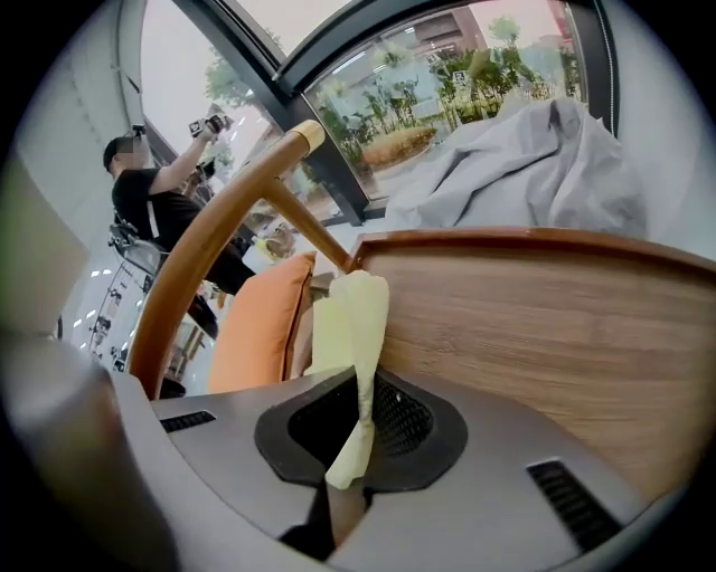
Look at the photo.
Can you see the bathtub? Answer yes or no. No
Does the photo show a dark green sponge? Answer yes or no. No
